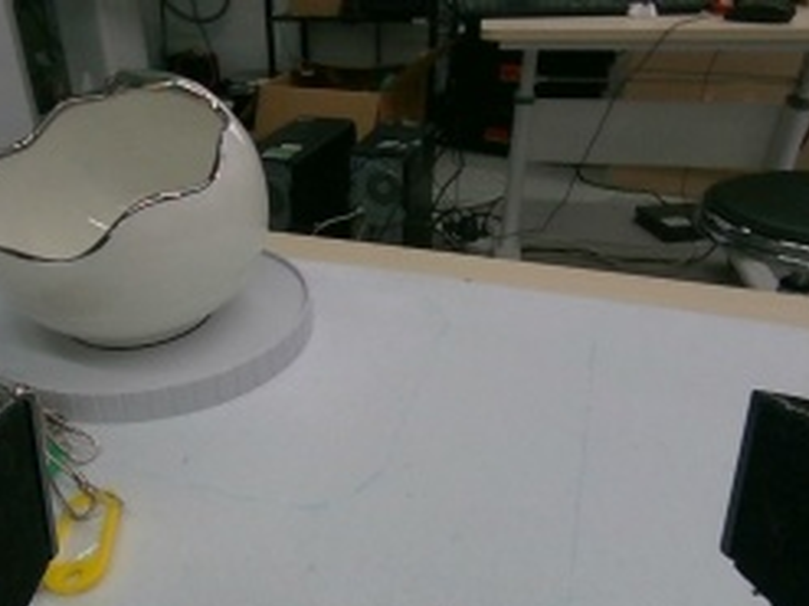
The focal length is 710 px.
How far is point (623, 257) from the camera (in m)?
1.965
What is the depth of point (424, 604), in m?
0.221
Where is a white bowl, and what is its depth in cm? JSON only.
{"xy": [165, 260], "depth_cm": 28.5}
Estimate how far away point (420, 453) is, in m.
0.281
